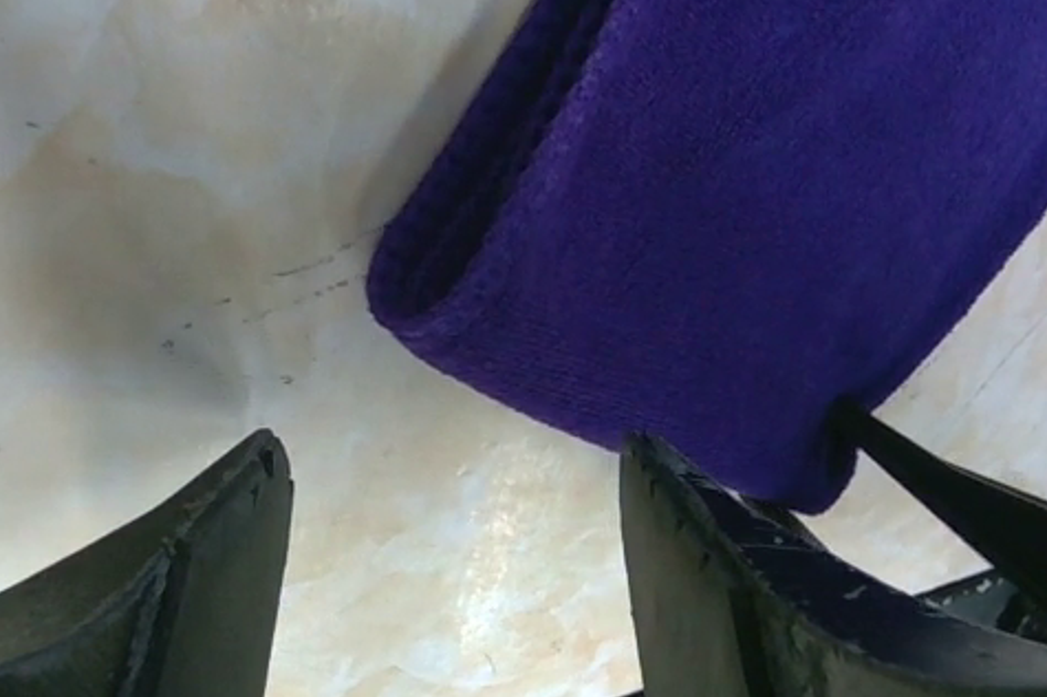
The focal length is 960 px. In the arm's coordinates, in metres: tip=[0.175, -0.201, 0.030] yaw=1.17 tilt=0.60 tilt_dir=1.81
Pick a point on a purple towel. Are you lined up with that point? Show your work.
Purple towel: pixel (867, 1)
Spot straight below the gripper: (384, 378)
Error right in the picture ≈ 0.089 m
Error up in the picture ≈ 0.058 m
Picture right, in the arm's axes = (cos(yaw), sin(yaw)) = (cos(1.17), sin(1.17)) = (0.390, 0.921)
Picture up, in the arm's axes = (-sin(yaw), cos(yaw)) = (-0.921, 0.390)
Move = error right · picture right + error up · picture up = 0.089 · (0.390, 0.921) + 0.058 · (-0.921, 0.390) = (-0.019, 0.105) m
Goal = tip + move = (0.175, -0.201) + (-0.019, 0.105) = (0.156, -0.096) m
Distance to move = √((-0.019)² + 0.105²) = 0.107 m
Lined up (within 0.02 m)? 0.107 ≥ 0.02, so no
